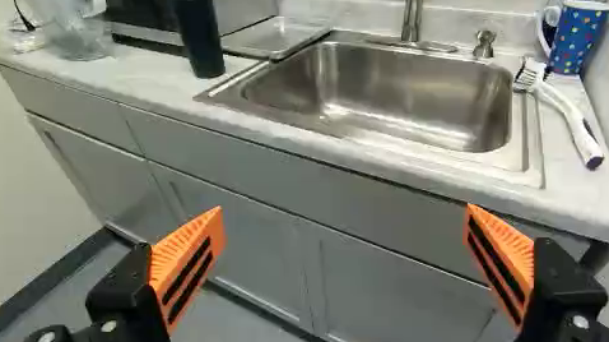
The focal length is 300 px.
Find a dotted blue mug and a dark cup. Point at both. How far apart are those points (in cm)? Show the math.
Dotted blue mug: at (579, 37), depth: about 60.9 cm
Dark cup: at (199, 37), depth: about 61.8 cm
Gap in the image plane: about 77.1 cm
Depth gap = 61.8 - 60.9 = 0.9 cm
Straight-line distance = sqrt(gap in the image plane^2 + depth gap^2) = sqrt(77.1^2 + 0.9^2) = 77.1 cm
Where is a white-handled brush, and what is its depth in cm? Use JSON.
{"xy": [571, 115], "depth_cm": 49.1}
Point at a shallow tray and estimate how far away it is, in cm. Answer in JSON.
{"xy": [280, 35], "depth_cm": 90.6}
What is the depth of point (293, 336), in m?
0.970
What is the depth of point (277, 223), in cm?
68.1
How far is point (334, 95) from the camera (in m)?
0.930
